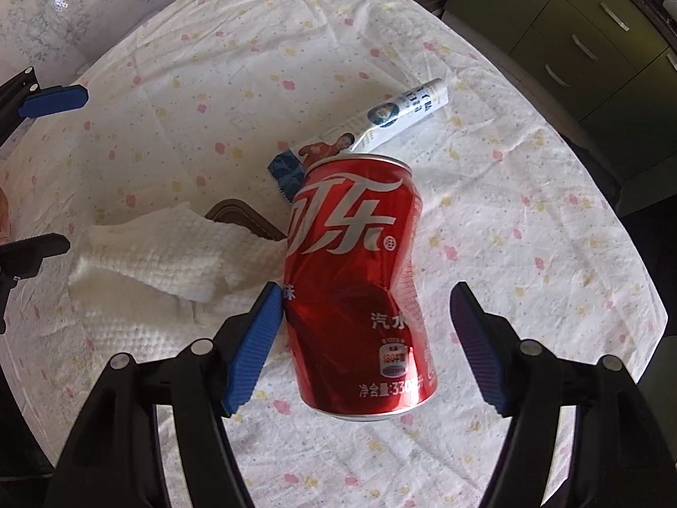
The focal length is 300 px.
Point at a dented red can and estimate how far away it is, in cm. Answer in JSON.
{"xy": [357, 283], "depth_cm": 10.8}
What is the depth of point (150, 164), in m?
0.172
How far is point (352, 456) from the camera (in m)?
0.140
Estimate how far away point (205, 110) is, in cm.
19.0
